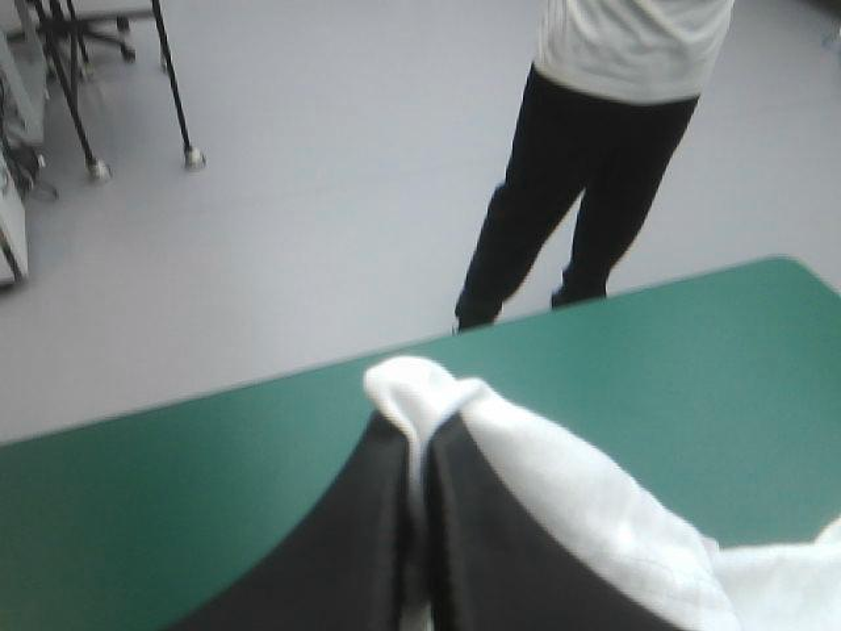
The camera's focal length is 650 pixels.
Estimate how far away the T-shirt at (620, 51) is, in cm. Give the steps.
Physical size: about 34.5 cm
Endpoints: (538, 51), (718, 51)
Apparent size = 718 - 538 = 180 px
Depth = focal length * physical size / apparent size = 650 * 34.5 / 180 = 124.6 cm
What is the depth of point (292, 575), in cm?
6.7
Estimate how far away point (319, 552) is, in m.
0.072
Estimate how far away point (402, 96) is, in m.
3.195
